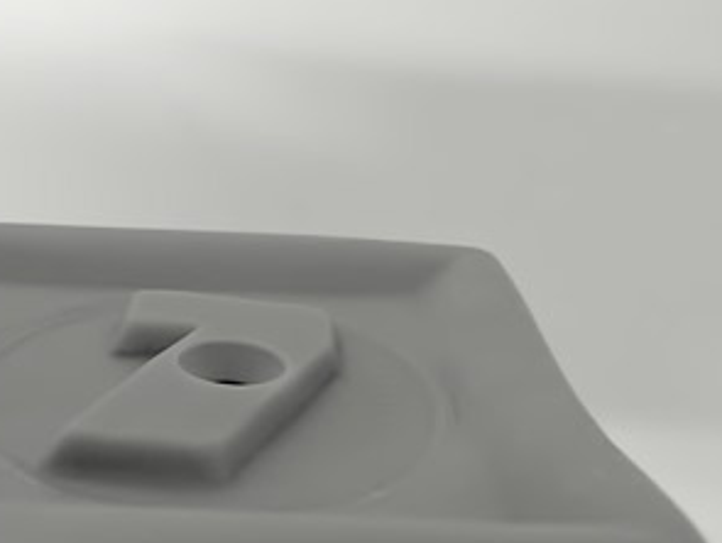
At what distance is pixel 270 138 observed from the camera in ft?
0.66

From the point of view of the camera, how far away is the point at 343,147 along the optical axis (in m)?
0.20

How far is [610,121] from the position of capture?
206mm

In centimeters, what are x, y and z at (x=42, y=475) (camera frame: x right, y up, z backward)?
(-2.0, -1.3, -7.6)

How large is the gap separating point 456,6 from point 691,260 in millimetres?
59

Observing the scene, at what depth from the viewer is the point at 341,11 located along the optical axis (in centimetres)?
19.6

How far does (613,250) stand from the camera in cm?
21.3

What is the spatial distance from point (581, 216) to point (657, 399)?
0.118 ft

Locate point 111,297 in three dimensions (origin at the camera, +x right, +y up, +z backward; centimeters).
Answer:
(-2.0, -0.2, -10.0)

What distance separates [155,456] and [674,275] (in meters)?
0.15

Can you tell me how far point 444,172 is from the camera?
206 mm

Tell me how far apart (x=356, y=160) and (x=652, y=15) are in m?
0.05

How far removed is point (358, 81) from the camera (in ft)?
0.66

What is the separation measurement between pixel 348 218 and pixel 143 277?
105mm

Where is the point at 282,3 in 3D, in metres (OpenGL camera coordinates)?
(-0.012, 0.042, -0.195)

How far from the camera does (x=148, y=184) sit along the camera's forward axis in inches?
7.93

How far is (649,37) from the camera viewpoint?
20.3 centimetres

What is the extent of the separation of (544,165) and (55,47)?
82 mm
